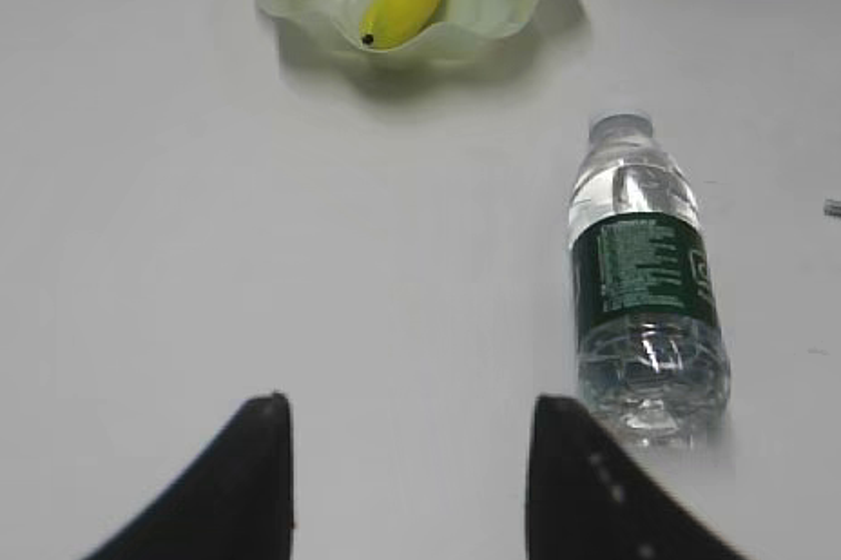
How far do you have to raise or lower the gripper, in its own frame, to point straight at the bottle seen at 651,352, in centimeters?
down 9.7

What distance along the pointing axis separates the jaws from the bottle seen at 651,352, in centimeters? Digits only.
20.9

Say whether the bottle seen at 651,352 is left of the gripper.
nope

